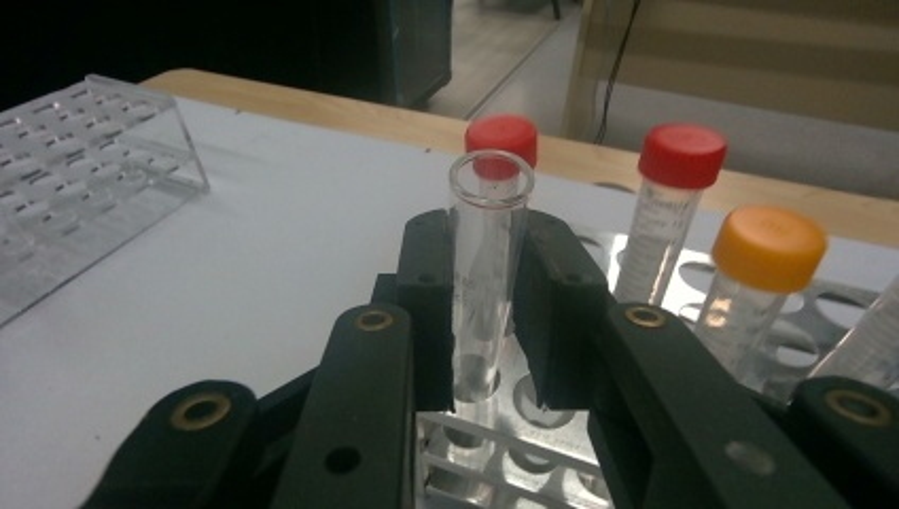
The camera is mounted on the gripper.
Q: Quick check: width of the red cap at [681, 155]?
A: 2.0 centimeters
